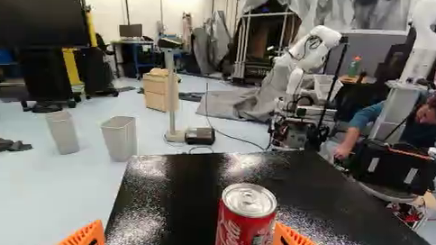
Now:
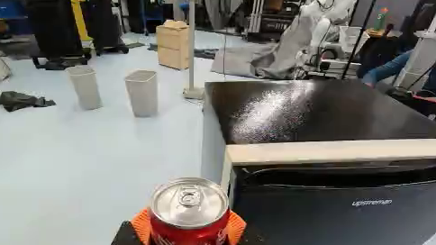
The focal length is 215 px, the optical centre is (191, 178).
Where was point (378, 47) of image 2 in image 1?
[353, 94]
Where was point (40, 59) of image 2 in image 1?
[28, 102]
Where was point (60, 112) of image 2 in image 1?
[36, 156]
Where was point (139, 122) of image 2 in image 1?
[112, 166]
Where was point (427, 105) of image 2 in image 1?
[406, 159]
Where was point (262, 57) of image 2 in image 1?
[245, 100]
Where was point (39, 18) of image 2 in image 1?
[29, 65]
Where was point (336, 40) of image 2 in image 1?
[311, 88]
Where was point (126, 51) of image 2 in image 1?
[116, 95]
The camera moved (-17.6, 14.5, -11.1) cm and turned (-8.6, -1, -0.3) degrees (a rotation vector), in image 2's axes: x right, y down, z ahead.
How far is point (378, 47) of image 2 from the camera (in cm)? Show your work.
Same point in image 1: (353, 94)
Lens distortion: too large to triangulate
Depth by eye ≈ 218.1 cm
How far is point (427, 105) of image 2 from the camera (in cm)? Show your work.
Same point in image 1: (406, 159)
Lens distortion: too large to triangulate
Depth by eye ≈ 108.3 cm
